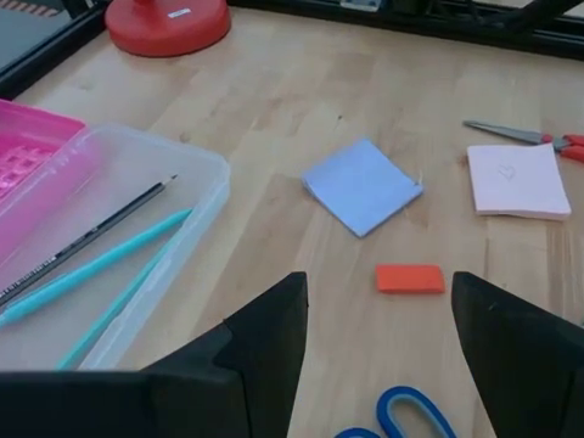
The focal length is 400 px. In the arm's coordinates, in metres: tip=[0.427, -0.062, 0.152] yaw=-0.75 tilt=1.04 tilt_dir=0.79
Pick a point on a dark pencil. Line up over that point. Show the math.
Dark pencil: pixel (84, 240)
Where the gripper would land: (350, 425)
Offset right in the image ≈ -0.198 m
Offset up in the image ≈ 0.120 m
Image right, in the arm's axes = (cos(yaw), sin(yaw)) = (cos(-0.75), sin(-0.75)) = (0.732, -0.682)
Image up, in the arm's axes = (-sin(yaw), cos(yaw)) = (0.682, 0.732)
Move = offset right × image right + offset up × image up = -0.198 × (0.732, -0.682) + 0.120 × (0.682, 0.732) = (-0.063, 0.223) m
Target = tip + move = (0.427, -0.062) + (-0.063, 0.223) = (0.364, 0.161) m
Distance to move = √((-0.063)² + 0.223²) = 0.232 m
Already lined up (within 0.02 m)? 0.232 ≥ 0.02, so no
